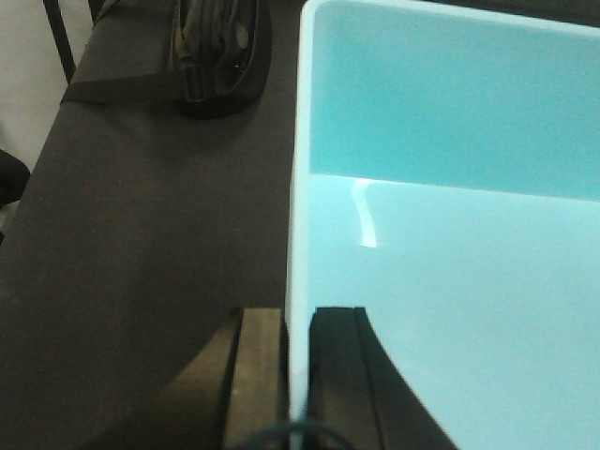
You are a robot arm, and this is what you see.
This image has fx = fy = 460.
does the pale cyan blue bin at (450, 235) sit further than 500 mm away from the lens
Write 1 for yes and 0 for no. 0
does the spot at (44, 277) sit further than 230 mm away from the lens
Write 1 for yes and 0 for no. 1
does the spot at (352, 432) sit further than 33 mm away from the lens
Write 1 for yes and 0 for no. 1
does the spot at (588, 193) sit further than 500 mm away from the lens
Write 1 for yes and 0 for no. 0
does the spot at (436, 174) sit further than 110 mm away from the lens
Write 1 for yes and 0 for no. 1
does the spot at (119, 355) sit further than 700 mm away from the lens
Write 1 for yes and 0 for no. 0
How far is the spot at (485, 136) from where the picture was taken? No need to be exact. Roughly 218 mm.
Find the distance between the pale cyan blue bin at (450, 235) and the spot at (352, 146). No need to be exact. About 67 mm, straight-line.
